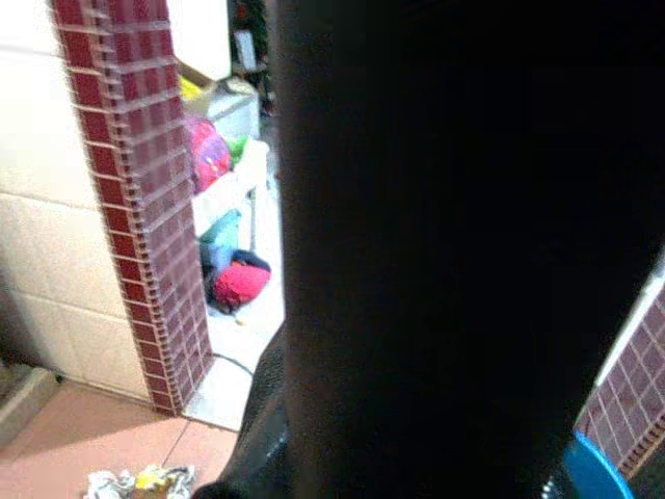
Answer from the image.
Q1. How much depth separates the spot at column 496, row 247 from the spot at column 138, row 428 in mm?
A1. 816 mm

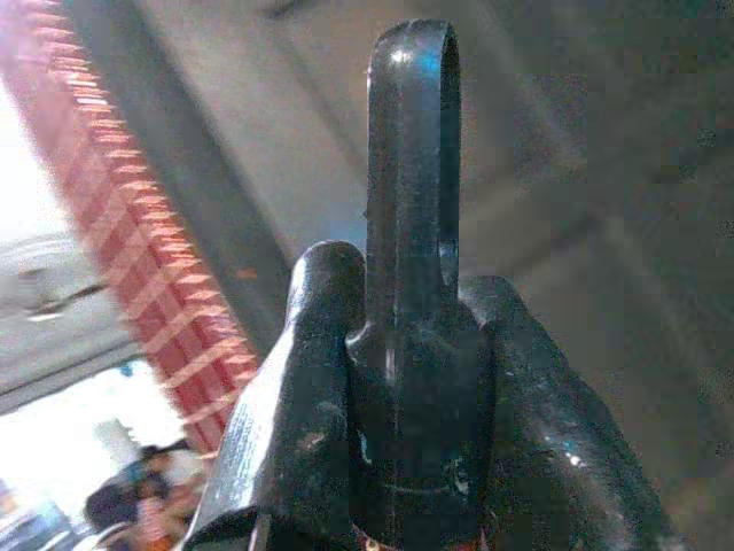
Q2. How much depth separates the spot at column 440, row 504 from the spot at column 99, row 124 in mm?
A2. 450 mm

